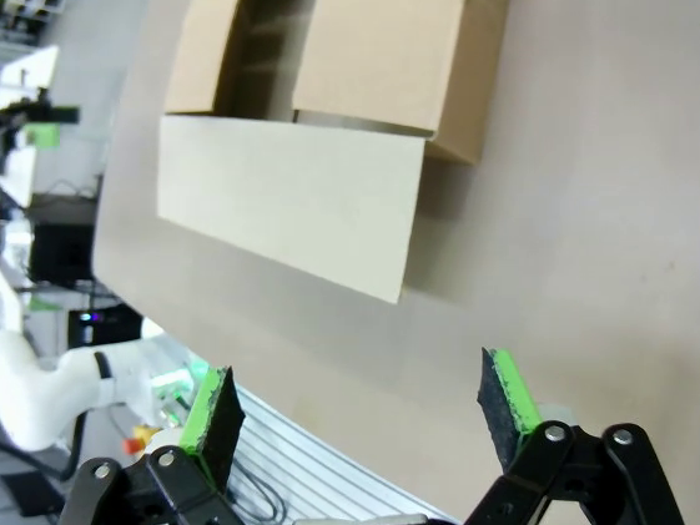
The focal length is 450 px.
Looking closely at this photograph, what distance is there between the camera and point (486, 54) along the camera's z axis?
0.340m

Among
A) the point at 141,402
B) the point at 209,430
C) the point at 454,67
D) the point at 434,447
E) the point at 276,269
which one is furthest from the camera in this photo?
the point at 141,402

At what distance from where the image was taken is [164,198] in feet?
1.632

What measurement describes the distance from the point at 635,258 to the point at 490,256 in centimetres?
12.6

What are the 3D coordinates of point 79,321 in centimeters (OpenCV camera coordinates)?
(-130.3, 28.2, 190.6)

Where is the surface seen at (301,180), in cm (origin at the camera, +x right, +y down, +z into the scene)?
(-4.0, -6.8, 36.8)

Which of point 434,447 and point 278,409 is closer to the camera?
point 434,447

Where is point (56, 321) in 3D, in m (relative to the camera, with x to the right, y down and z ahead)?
(-2.258, 0.451, 2.972)

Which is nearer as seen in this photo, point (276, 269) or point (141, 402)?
point (276, 269)

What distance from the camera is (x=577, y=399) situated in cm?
33.5

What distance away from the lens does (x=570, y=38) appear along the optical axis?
329mm

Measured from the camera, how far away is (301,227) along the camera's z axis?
0.374m

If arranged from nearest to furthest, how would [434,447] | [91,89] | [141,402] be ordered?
[434,447]
[141,402]
[91,89]

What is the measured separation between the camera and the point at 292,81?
504mm

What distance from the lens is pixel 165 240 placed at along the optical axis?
659 millimetres

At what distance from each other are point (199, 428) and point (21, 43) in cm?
591.8

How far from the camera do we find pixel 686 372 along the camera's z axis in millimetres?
280

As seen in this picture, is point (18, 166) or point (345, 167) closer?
point (345, 167)

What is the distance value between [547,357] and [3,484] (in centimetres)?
288.3

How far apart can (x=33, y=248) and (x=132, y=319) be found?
2.223ft

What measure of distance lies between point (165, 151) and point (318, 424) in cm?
36.1

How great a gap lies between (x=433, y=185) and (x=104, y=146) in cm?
286.4

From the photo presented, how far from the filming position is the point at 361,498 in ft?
2.070
